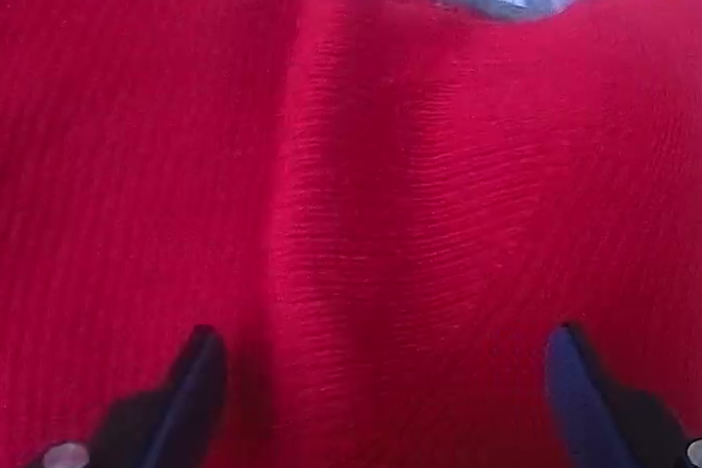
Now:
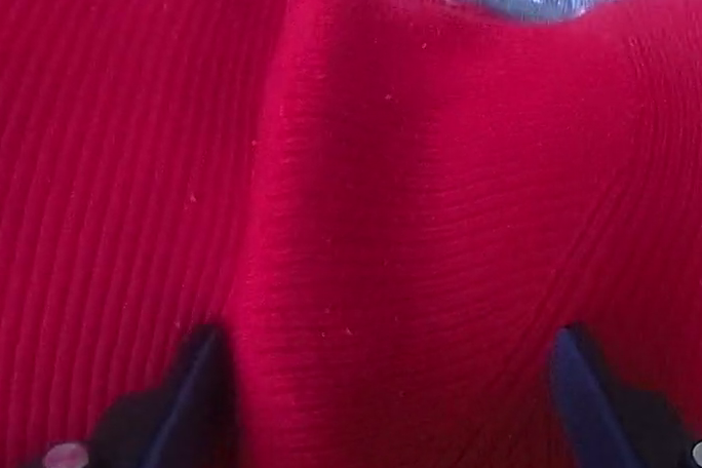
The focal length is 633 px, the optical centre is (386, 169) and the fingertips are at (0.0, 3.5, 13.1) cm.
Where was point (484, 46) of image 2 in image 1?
[472, 47]
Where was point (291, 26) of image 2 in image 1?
[305, 30]
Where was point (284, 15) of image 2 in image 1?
[300, 21]
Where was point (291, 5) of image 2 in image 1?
[306, 12]
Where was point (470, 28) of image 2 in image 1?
[460, 30]
